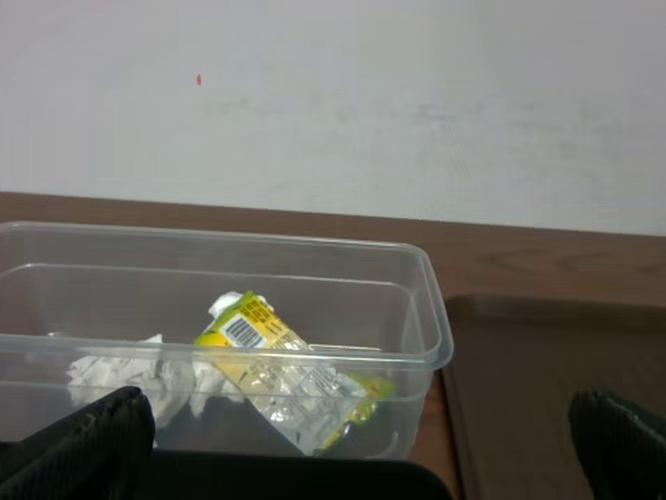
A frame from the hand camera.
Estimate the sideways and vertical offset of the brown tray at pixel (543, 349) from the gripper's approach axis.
right: 16.3 centimeters; down: 18.2 centimeters
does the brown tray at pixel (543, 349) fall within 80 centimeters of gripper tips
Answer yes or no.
yes
